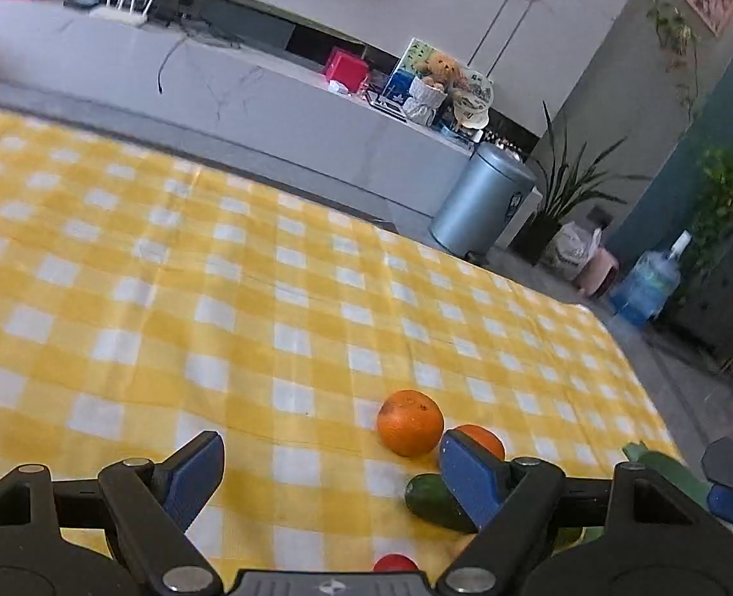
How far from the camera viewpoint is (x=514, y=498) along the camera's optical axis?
0.08 meters

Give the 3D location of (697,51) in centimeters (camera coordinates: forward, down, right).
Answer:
(174.1, -123.9, 166.0)

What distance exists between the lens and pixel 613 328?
205.5cm

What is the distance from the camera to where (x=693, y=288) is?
231.1 cm

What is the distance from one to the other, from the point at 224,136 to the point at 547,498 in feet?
5.43

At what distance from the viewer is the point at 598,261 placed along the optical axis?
210.1 centimetres

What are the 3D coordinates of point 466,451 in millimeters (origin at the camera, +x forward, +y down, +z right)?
(122, 40, 27)

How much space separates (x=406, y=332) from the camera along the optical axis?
1.438 ft

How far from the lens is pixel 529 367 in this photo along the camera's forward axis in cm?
50.7

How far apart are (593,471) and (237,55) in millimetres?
1521

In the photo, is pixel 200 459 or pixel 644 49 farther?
pixel 644 49

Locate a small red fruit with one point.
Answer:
[395,562]

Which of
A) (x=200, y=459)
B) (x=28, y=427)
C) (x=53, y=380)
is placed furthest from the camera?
(x=53, y=380)

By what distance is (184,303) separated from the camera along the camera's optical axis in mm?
331

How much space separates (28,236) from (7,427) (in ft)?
0.56

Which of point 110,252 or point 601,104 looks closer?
point 110,252

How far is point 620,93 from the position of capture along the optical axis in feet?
6.17

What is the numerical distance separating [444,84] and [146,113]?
108.7 cm
